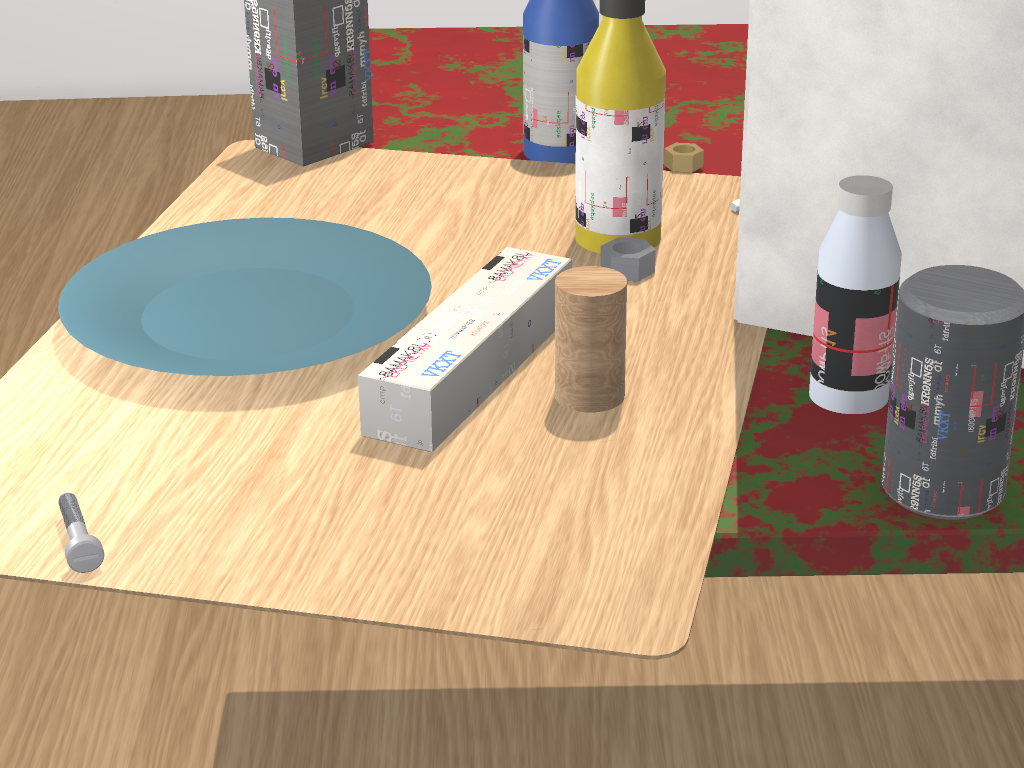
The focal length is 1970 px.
<question>Please report the distance between the lens and pixel 255,111.</question>
<answer>~1.52 m</answer>
<question>When you look at this picture and think about how far things are from the camera, which would you say is nearer, the nut @ 683,157 or the box @ 461,351?</question>
<answer>the box</answer>
<question>Quick one: depth of the can @ 953,391?</question>
<answer>~1.01 m</answer>
<question>Tell me the distance from the viewpoint to pixel 435,409.</question>
<answer>~1.10 m</answer>
<question>What is the distance between the camera and the bolt @ 80,543?</question>
<answer>~0.99 m</answer>
<question>how much further is pixel 906,765 than pixel 957,451 from the cam</question>
<answer>~0.93 m</answer>
<question>nearer the camera? pixel 104,322 or pixel 147,739</question>
<answer>pixel 104,322</answer>
<question>How far from the camera would you say pixel 310,349 is?</question>
<answer>~1.21 m</answer>
